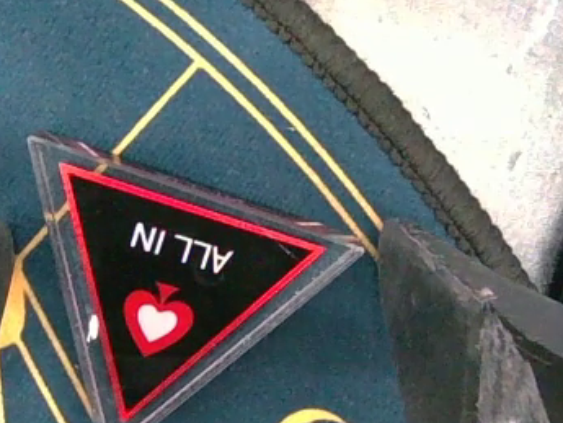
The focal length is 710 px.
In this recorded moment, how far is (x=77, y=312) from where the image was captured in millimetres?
150

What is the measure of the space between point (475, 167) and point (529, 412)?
8.4cm

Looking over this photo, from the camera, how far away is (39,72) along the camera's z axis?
14.1 cm

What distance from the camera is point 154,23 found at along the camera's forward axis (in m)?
0.14

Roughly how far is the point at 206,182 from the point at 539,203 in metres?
0.07

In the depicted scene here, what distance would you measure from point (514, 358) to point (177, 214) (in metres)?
0.08

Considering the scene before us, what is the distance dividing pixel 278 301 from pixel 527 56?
7.5 centimetres

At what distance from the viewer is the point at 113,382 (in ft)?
0.50

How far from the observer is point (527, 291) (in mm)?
105

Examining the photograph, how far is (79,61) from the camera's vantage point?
141 millimetres

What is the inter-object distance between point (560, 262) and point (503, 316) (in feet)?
0.26

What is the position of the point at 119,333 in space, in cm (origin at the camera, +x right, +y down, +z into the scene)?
(-3.4, 2.6, 14.9)

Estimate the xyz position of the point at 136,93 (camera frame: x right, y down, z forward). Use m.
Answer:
(-0.030, -0.024, 0.144)

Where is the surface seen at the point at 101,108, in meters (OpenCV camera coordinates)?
(-0.037, -0.021, 0.144)

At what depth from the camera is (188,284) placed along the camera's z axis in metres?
0.15

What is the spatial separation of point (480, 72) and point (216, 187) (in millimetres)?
62

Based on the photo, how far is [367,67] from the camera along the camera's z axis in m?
0.15

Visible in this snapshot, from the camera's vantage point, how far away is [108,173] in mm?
142
